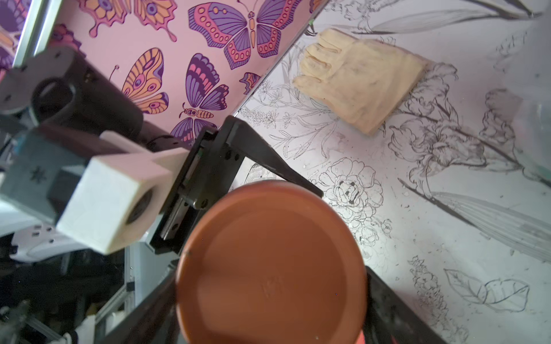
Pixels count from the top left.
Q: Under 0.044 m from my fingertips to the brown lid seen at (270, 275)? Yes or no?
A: Yes.
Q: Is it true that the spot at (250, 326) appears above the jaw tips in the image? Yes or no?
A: No.
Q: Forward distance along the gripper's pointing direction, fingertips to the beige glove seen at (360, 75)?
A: 330 mm from the fingertips.
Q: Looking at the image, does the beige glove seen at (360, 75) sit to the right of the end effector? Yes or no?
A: Yes.
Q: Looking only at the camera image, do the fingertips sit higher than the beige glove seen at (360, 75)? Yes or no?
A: No.
